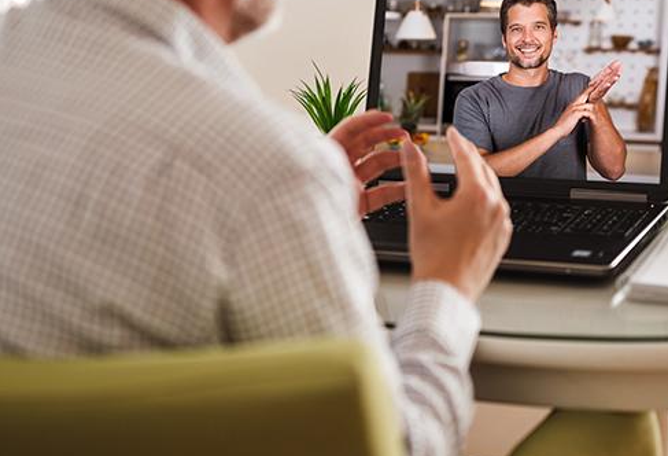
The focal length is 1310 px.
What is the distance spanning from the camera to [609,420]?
126cm

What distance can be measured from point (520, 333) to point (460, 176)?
0.51ft

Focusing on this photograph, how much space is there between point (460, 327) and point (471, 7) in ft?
2.25

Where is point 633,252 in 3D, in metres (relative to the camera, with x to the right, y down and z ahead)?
(0.32, 0.03, 1.39)

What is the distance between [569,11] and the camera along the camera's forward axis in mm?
1629

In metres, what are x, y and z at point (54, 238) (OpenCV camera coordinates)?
(-0.19, 0.01, 0.92)

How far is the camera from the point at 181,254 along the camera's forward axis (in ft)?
2.97

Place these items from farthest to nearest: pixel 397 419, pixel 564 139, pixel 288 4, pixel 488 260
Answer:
pixel 288 4 > pixel 564 139 > pixel 488 260 > pixel 397 419

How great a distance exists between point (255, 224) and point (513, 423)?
189 centimetres

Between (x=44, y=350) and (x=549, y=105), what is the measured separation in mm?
863

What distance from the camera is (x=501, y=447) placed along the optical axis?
2.73 meters

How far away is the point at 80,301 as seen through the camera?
3.02 feet

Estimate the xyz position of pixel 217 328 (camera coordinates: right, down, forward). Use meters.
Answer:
(-0.08, 0.07, 0.93)

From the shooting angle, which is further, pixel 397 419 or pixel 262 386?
pixel 397 419

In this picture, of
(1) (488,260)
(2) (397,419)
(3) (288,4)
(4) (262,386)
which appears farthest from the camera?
(3) (288,4)

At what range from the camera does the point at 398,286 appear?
1366 millimetres

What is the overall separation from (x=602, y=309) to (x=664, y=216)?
1.08 feet

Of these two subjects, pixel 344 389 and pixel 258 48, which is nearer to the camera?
pixel 344 389

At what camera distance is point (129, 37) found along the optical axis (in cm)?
99

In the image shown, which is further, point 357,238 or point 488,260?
point 488,260

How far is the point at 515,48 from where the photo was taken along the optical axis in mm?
1642

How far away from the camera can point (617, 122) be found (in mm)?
1596

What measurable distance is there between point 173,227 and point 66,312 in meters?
0.10
